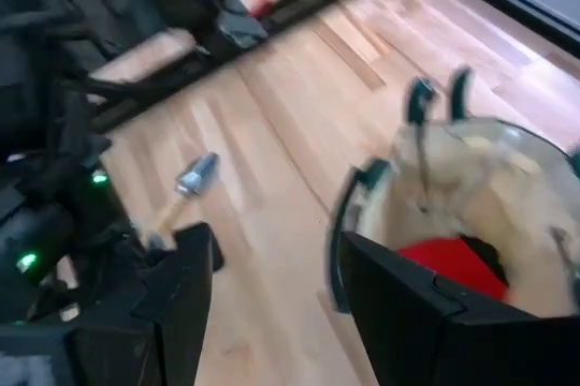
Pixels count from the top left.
How far should the hand move laterally to line up with the bag @ column 476, row 214? Answer in cm. Return JSON. Use signs: + is right. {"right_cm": 20.6}
How far ahead, along the approach direction, is the bag @ column 476, row 214 from the gripper fingers? Answer in cm. Return JSON. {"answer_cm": 20.9}
